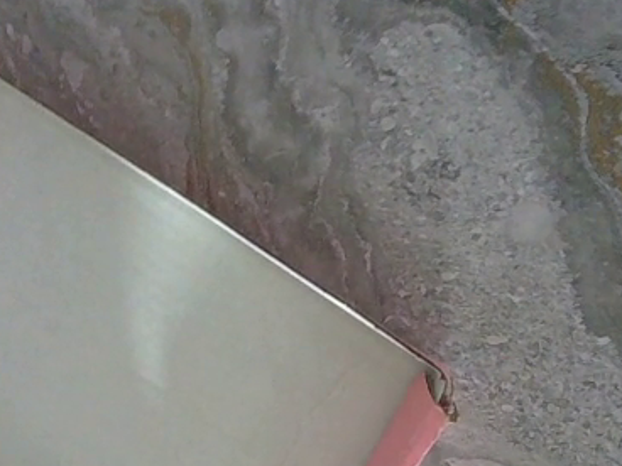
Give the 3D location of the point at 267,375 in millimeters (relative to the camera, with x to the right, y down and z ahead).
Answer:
(-13, 43, 198)

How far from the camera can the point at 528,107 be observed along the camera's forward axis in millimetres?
177

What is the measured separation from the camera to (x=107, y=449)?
0.687 ft

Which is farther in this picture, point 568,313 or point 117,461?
point 117,461

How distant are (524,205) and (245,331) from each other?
89mm

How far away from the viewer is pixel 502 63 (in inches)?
6.99

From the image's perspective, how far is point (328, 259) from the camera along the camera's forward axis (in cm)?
19.1

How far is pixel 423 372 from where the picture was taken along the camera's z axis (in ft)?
0.62

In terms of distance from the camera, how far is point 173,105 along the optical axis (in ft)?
0.64

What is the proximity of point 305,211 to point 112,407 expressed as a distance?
0.09 m

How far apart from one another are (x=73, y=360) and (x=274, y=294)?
68 millimetres

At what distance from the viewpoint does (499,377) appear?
0.18 meters

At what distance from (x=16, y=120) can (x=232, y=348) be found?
93 millimetres

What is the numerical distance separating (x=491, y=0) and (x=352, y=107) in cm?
4.6

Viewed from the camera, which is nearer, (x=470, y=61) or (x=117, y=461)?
(x=470, y=61)

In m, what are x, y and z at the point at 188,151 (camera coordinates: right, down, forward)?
(-0.035, -0.023, 0.195)

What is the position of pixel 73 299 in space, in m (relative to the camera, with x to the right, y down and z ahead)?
(-0.073, 0.021, 0.206)

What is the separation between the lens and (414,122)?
0.601 feet

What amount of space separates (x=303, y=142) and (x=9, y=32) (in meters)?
0.09

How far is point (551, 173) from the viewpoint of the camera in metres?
0.18
